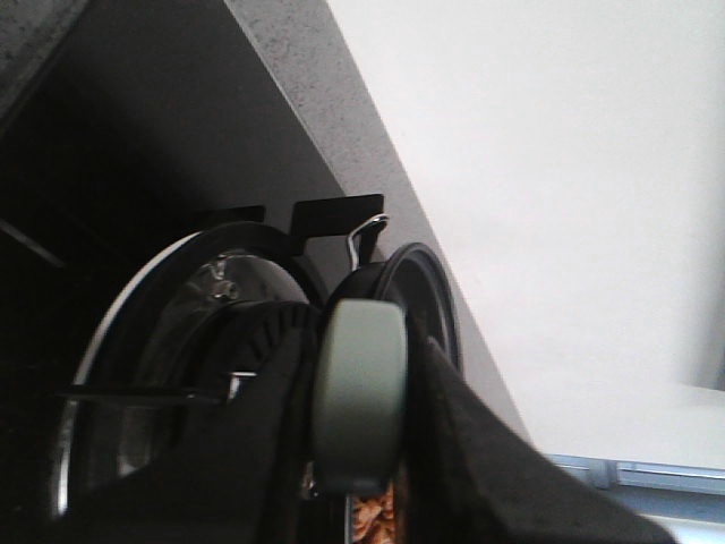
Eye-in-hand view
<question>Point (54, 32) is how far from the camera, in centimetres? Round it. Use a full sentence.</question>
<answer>The distance from the camera to point (54, 32) is 19 centimetres.</answer>
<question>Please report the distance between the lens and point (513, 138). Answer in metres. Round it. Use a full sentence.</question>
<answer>Along the camera's viewing axis, point (513, 138) is 0.45 metres out.</answer>
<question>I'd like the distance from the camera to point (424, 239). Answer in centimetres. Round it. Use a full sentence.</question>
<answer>From the lens, point (424, 239) is about 55 centimetres away.</answer>
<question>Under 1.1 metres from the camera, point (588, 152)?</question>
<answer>yep</answer>
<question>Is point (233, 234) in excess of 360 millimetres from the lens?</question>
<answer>nope</answer>
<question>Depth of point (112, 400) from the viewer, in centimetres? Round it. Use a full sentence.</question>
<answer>From the viewpoint of this photo, point (112, 400) is 16 centimetres away.</answer>
